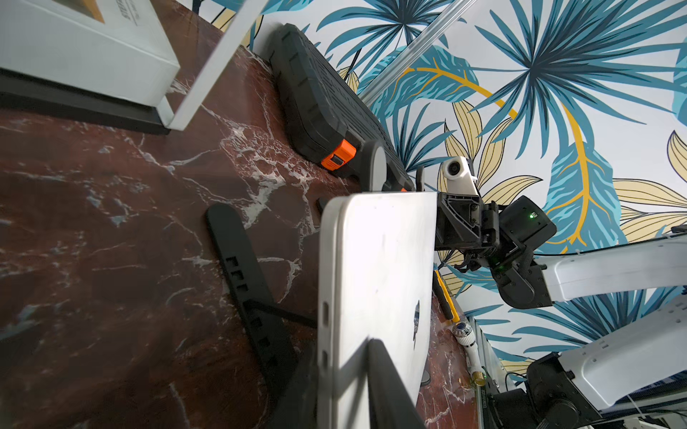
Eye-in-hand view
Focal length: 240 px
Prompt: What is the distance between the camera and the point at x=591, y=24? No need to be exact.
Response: Roughly 57 centimetres

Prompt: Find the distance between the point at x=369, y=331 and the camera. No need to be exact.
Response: Roughly 10 centimetres

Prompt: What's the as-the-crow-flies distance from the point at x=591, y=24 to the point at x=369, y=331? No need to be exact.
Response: Roughly 88 centimetres

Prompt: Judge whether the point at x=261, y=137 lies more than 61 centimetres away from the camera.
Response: No

